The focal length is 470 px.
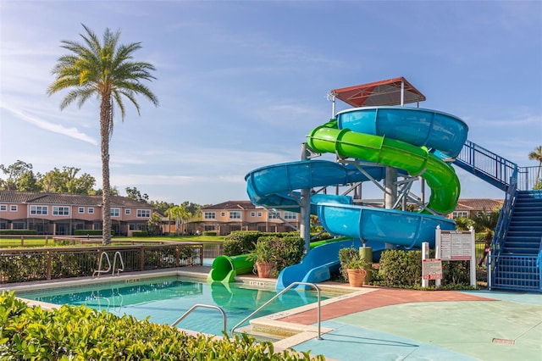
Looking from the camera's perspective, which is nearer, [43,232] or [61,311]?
[61,311]

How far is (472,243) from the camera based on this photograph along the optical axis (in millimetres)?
15609

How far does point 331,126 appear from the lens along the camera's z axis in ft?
66.0

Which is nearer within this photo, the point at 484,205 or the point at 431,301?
the point at 431,301

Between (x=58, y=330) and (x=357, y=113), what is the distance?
1457cm

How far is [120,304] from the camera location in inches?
524

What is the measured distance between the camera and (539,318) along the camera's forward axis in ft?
34.8

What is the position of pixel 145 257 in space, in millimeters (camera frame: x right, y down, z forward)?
(-5296, 3228, 19844)

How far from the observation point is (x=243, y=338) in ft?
14.3

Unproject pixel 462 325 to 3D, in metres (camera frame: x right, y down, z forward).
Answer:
(3.94, 2.98, 9.67)

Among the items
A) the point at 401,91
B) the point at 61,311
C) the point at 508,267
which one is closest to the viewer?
the point at 61,311

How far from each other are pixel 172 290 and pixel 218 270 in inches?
100

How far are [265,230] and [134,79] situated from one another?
47349 millimetres

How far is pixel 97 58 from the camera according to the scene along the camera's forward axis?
24703 mm

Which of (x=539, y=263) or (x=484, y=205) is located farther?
(x=484, y=205)

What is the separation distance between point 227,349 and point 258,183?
15810mm

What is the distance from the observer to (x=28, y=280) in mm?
15961

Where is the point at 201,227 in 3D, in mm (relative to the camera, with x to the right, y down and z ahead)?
(-11797, 7936, 79562)

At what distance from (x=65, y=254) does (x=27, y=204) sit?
5181 centimetres

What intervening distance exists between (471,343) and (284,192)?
43.5ft

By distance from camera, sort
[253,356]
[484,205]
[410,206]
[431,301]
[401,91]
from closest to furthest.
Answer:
[253,356], [431,301], [401,91], [410,206], [484,205]

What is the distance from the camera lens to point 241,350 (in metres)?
4.14

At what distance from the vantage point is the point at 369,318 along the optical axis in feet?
33.9
